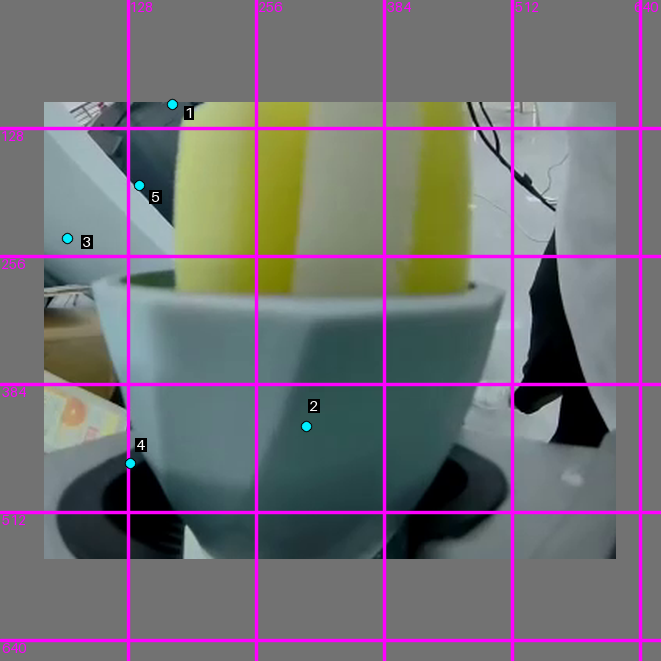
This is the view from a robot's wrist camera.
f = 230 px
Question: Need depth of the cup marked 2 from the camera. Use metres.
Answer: Around 0.04m

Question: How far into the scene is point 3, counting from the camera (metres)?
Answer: Around 0.55m

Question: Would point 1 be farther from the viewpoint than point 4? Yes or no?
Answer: Yes

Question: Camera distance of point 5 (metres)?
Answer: Around 0.60m

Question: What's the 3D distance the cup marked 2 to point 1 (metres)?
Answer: Around 1.23m

